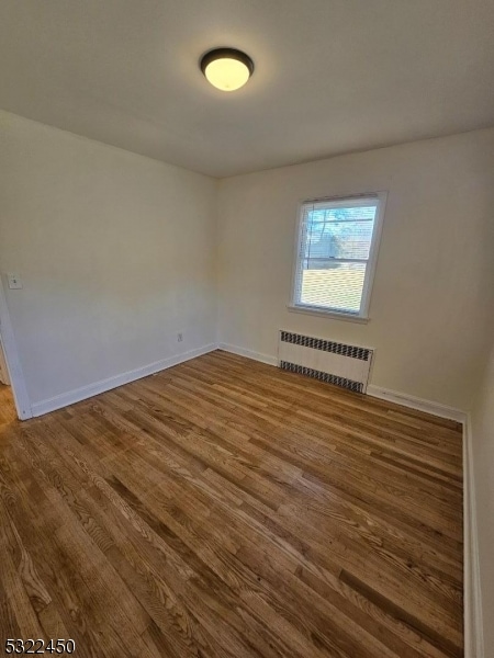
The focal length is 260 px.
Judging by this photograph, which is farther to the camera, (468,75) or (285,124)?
(285,124)

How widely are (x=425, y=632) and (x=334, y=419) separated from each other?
57.9 inches

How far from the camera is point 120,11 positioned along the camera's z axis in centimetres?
116

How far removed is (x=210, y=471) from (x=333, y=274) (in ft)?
7.70

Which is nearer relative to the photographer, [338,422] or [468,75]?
[468,75]

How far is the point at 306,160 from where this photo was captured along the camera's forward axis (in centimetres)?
289

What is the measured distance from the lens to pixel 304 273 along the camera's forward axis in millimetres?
3213

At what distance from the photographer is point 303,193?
3023 mm

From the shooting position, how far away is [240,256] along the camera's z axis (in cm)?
373

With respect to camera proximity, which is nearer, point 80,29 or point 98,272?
point 80,29

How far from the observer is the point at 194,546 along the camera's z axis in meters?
1.37

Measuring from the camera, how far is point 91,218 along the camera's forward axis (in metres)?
2.53

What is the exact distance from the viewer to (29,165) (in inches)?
83.0

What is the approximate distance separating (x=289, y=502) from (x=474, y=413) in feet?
5.86

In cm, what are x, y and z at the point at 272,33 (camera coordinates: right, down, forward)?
(12, -141, 125)

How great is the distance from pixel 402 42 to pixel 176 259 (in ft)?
9.07

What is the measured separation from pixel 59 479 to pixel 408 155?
3.79m

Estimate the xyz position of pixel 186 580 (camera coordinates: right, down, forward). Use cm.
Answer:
(-28, 117, 122)

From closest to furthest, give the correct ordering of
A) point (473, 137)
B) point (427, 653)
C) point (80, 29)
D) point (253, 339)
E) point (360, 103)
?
point (427, 653) < point (80, 29) < point (360, 103) < point (473, 137) < point (253, 339)

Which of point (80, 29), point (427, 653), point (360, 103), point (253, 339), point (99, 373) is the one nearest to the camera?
point (427, 653)

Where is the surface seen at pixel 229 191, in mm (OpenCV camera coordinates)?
(-236, -1915, 3646)

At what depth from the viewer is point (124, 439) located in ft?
7.04

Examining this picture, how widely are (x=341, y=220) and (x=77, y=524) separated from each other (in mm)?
3314
